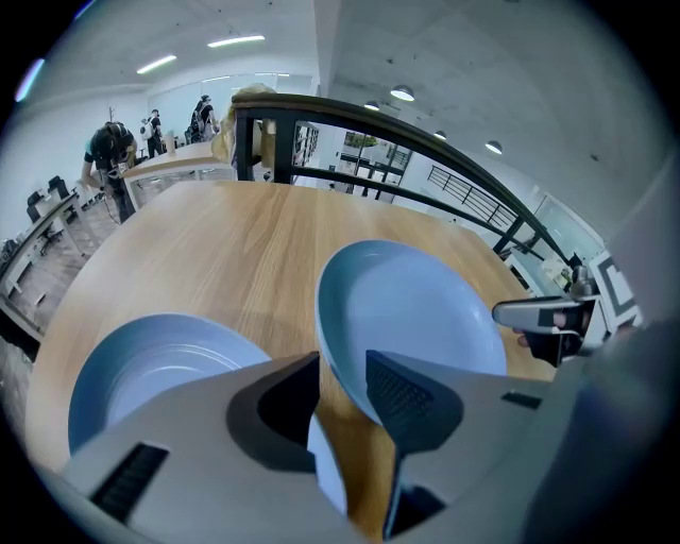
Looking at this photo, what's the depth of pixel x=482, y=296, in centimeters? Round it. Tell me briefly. Pixel x=482, y=296 lies at roughly 27 cm from the camera.
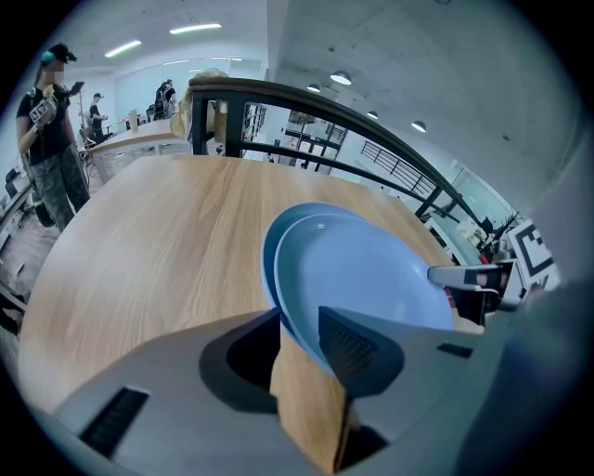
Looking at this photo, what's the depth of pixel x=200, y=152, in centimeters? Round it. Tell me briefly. Pixel x=200, y=152 lies at roughly 44 cm from the camera.
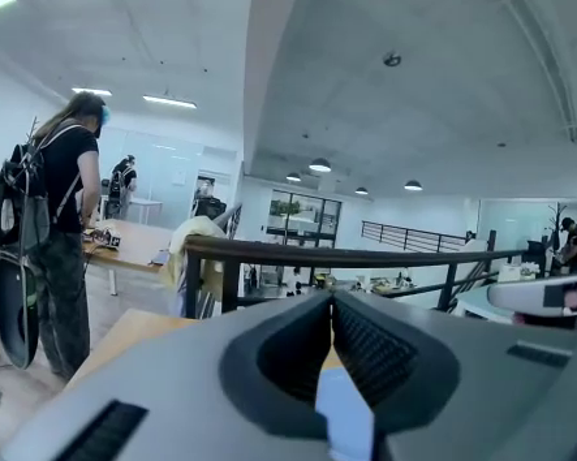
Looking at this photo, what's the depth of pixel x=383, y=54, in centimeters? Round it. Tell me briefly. Pixel x=383, y=54 lies at roughly 182 cm from the camera.
